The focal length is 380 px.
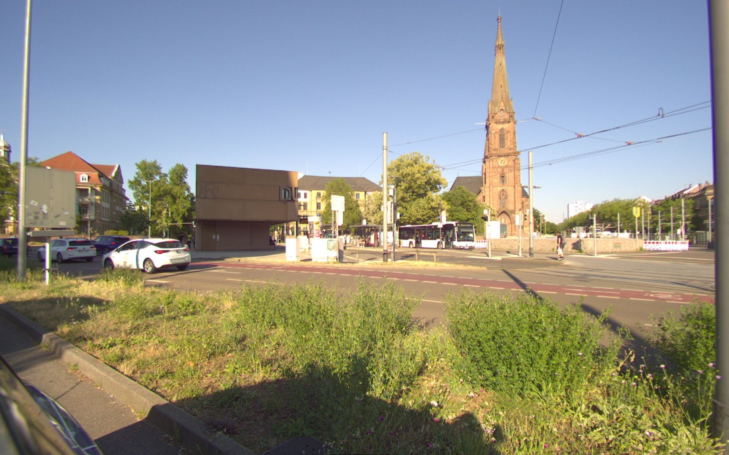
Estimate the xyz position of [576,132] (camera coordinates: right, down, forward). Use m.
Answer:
(8.62, -3.60, 15.02)

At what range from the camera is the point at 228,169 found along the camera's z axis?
34153 mm

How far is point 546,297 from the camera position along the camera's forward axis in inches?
371

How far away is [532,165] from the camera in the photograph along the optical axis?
85.3 ft

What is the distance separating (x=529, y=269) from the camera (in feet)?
58.9

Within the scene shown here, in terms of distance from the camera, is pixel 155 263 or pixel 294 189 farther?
pixel 294 189

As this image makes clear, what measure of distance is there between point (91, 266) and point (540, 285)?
74.8ft

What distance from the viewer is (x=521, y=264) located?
73.0 feet

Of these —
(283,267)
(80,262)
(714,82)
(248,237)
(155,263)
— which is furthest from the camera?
(248,237)

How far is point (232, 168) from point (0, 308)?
28.3m

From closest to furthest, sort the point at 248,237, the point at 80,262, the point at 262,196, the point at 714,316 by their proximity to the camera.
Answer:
the point at 714,316
the point at 80,262
the point at 262,196
the point at 248,237

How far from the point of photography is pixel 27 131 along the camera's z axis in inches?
481

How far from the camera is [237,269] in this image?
57.8 feet

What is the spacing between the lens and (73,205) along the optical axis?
1109 centimetres

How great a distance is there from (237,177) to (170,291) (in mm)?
24791

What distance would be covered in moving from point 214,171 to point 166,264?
20.0 metres

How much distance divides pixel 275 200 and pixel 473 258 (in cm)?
1876

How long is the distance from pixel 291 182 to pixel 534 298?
29.7m

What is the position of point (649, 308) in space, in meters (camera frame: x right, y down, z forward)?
(6.09, 1.67, 7.94)

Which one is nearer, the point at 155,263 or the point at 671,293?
the point at 671,293

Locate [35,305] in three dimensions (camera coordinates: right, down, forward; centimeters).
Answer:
(-647, 154, 758)

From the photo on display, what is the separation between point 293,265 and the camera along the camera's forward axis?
19.4 metres

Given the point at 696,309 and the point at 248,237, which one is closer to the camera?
the point at 696,309
